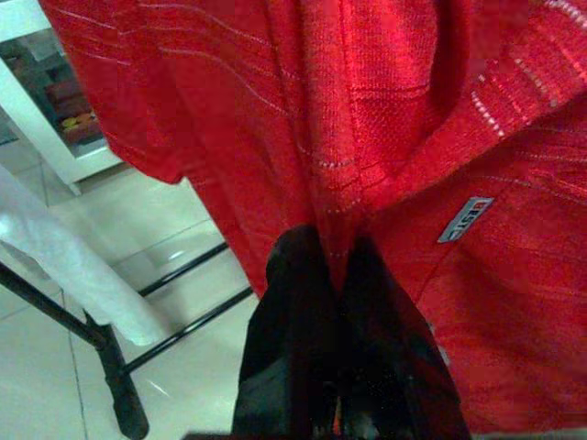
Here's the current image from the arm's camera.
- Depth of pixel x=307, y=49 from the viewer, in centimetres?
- Maybe 6.4 cm.
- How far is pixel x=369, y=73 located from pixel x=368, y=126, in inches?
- approx 0.4 in
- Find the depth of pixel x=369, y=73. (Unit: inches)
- Pixel x=369, y=73 sits about 2.7 in away.
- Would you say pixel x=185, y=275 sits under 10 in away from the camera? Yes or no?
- no
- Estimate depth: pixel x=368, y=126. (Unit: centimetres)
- It's roughly 7.1 cm from the lens.
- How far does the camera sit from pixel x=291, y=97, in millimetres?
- 69 mm from the camera.
